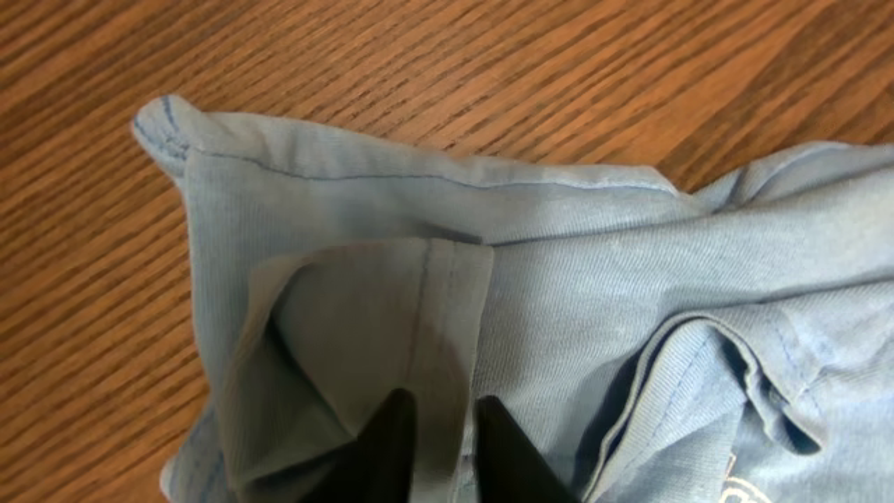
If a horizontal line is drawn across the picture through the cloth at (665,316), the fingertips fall below it.
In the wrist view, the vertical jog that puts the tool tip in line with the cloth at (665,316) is 10 millimetres up.
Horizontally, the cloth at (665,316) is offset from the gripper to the right.
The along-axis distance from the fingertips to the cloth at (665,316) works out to 20 millimetres.
